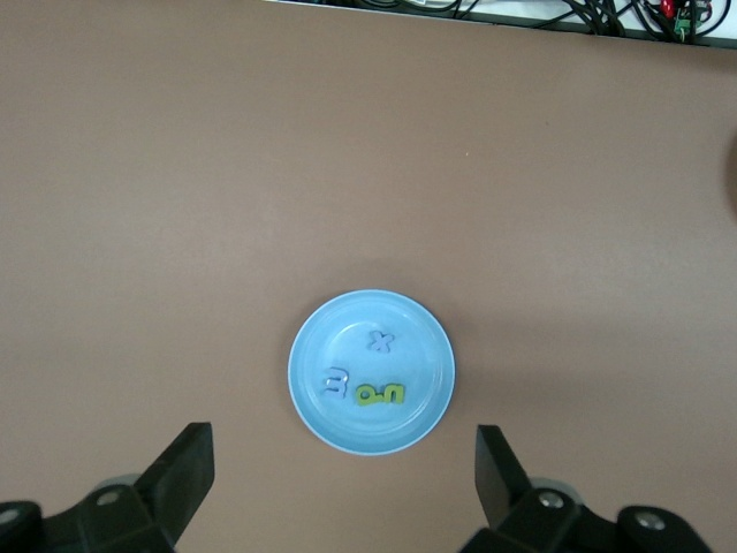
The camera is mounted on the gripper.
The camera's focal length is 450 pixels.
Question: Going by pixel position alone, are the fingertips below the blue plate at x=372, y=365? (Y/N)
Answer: Y.

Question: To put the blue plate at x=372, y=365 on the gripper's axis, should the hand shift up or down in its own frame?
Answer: Down.

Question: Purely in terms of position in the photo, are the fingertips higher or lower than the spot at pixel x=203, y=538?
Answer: Higher.

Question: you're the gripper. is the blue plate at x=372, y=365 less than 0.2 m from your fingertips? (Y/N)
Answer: N.

